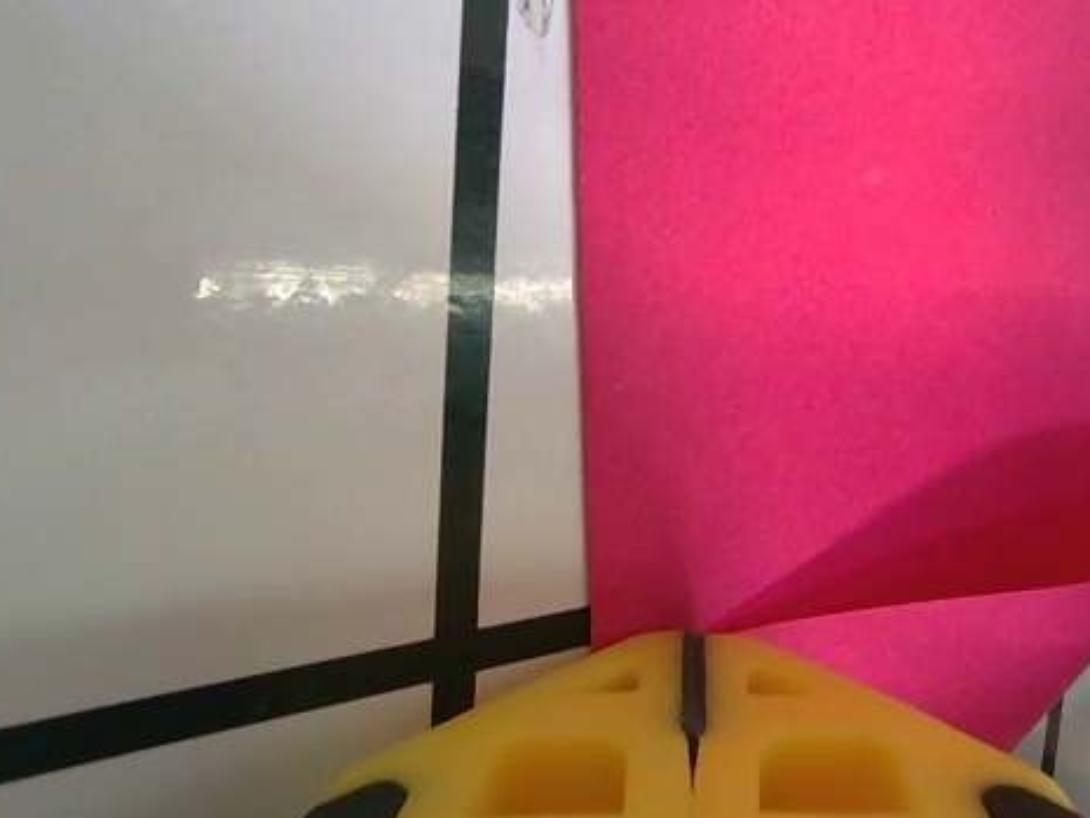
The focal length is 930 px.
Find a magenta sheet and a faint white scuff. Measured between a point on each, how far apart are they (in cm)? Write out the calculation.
Magenta sheet: pixel (896, 437), depth ≈ 11.0 cm
Faint white scuff: pixel (270, 284), depth ≈ 6.7 cm
Offset in the image plane ≈ 5.8 cm
Depth offset = 11.0 − 6.7 = 4.3 cm
Straight-line distance = √(offset in the image plane² + depth offset²) = √(5.8² + 4.3²) = 7.2 cm
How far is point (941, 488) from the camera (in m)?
0.117
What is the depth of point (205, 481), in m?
0.067
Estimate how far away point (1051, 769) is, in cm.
14.5
